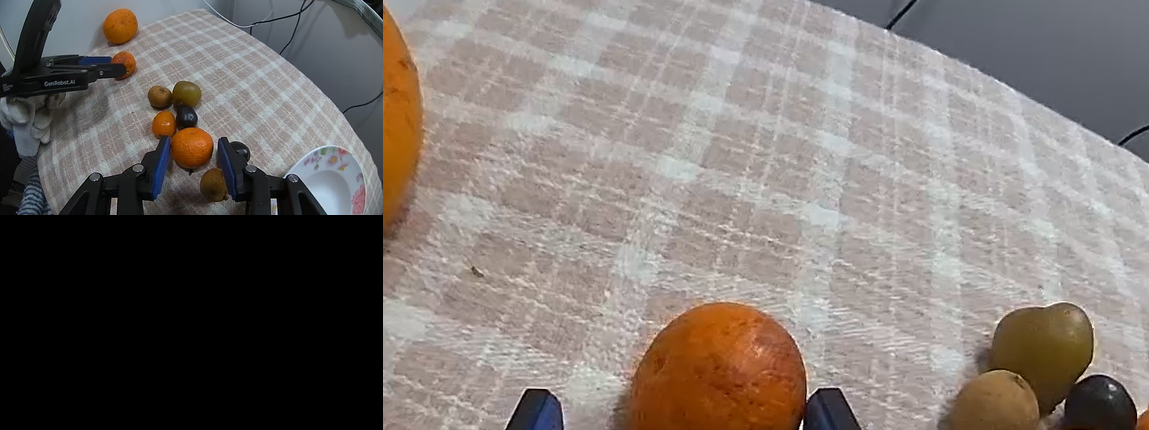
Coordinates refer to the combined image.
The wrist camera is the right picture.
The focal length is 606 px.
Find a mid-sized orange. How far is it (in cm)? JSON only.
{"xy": [718, 393], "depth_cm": 10.8}
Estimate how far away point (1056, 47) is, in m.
0.41
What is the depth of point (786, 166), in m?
0.20
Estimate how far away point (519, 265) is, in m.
0.15
